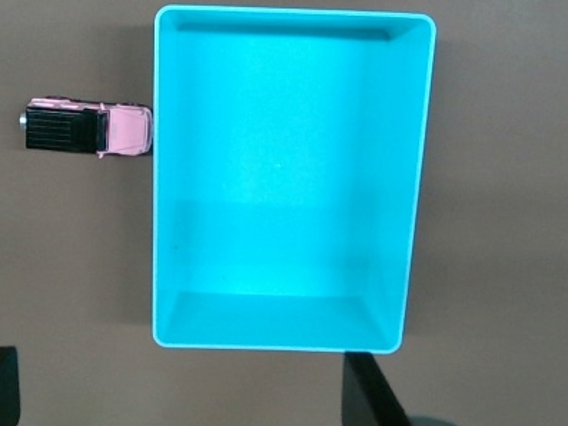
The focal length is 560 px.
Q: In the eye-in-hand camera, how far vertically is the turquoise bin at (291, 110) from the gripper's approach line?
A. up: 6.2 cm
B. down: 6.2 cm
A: A. up: 6.2 cm
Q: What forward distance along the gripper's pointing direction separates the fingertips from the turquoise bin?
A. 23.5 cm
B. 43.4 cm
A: B. 43.4 cm
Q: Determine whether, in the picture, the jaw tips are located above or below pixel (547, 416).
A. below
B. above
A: B. above
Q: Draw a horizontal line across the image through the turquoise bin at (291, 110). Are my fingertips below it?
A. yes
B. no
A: A. yes
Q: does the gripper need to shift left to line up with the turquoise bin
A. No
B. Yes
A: A. No
